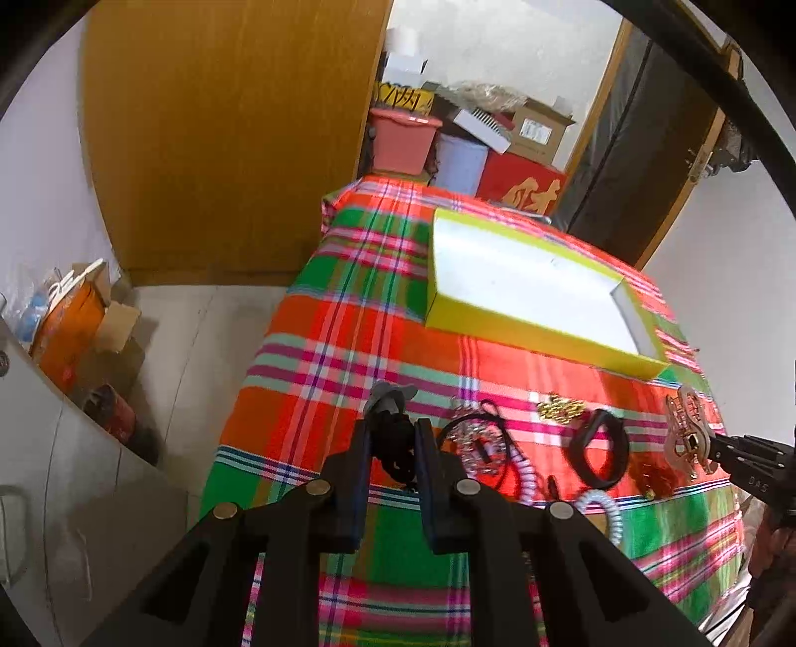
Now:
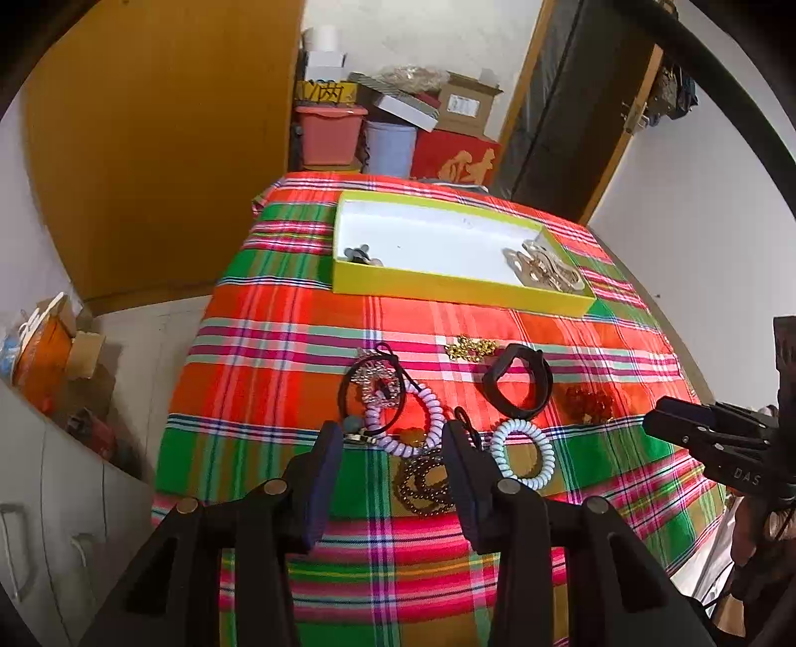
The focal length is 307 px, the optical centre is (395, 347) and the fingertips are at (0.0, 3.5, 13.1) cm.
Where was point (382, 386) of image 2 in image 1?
[479, 446]
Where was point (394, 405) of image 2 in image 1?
[495, 472]
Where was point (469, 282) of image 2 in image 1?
[563, 336]
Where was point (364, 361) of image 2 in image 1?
[466, 417]
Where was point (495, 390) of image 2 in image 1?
[581, 458]
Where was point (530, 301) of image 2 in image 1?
[612, 361]
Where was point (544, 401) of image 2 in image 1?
[621, 473]
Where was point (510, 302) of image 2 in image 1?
[594, 360]
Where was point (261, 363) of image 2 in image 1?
[343, 401]
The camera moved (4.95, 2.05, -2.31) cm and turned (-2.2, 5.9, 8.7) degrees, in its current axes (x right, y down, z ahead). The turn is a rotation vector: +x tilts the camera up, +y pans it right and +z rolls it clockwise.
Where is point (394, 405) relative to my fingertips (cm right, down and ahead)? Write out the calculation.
Same point in image 1: (495, 472)
Lens distortion: too large to triangulate
Estimated depth ≈ 19.8 cm
Right of the camera = (x − centre x) × depth ÷ focal length = (394 − 395) × 19.8 ÷ 307 = -0.1 cm
Down from the camera = (y − centre y) × depth ÷ focal length = (405 − 347) × 19.8 ÷ 307 = 3.7 cm
Offset = (right, down, depth) − fingertips = (-0.1, 3.7, 19.8) − (0.0, 3.5, 13.1) = (-0.1, 0.2, 6.7) cm
Would the fingertips close on that exact spot? no
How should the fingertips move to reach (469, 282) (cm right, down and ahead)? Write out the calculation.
Same point in image 1: (563, 336)
Lens distortion: too large to triangulate
Estimated depth ≈ 25.6 cm
Right of the camera ≈ 6.4 cm
Down from the camera ≈ -5.6 cm
Offset = (right, down, depth) − fingertips = (6.4, -5.6, 25.6) − (0.0, 3.5, 13.1) = (6.4, -9.1, 12.5) cm
Would the fingertips close on that exact spot? no
